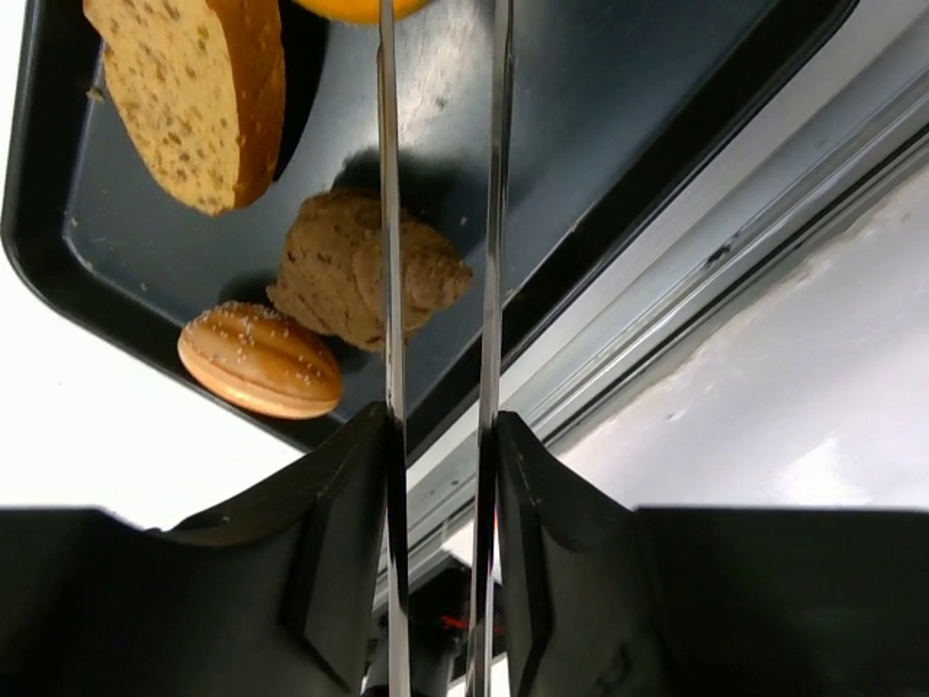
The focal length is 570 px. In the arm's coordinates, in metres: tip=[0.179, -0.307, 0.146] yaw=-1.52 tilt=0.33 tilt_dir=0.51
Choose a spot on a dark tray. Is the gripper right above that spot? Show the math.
Dark tray: pixel (633, 87)
Going straight down, the gripper lands at: (495, 236)
Error right in the picture ≈ 0.050 m
Error up in the picture ≈ 0.062 m
Picture right, in the arm's axes = (cos(yaw), sin(yaw)) = (cos(-1.52), sin(-1.52)) = (0.051, -0.999)
Picture up, in the arm's axes = (-sin(yaw), cos(yaw)) = (0.999, 0.051)
Move = error right * picture right + error up * picture up = 0.050 * (0.051, -0.999) + 0.062 * (0.999, 0.051) = (0.064, -0.047) m
Goal = tip + move = (0.179, -0.307) + (0.064, -0.047) = (0.243, -0.354) m
Length of the move = sqrt(0.064^2 + (-0.047)^2) = 0.079 m
Lined up (within 0.02 m)? 0.079 >= 0.02, so no
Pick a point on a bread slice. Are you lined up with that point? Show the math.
Bread slice: pixel (192, 66)
Going straight down, the gripper lands at: (495, 236)
Error right in the picture ≈ -0.100 m
Error up in the picture ≈ 0.072 m
Picture right, in the arm's axes = (cos(yaw), sin(yaw)) = (cos(-1.52), sin(-1.52)) = (0.051, -0.999)
Picture up, in the arm's axes = (-sin(yaw), cos(yaw)) = (0.999, 0.051)
Move = error right * picture right + error up * picture up = -0.100 * (0.051, -0.999) + 0.072 * (0.999, 0.051) = (0.067, 0.104) m
Goal = tip + move = (0.179, -0.307) + (0.067, 0.104) = (0.246, -0.203) m
Length of the move = sqrt(0.067^2 + 0.104^2) = 0.124 m
Lined up (within 0.02 m)? 0.124 >= 0.02, so no
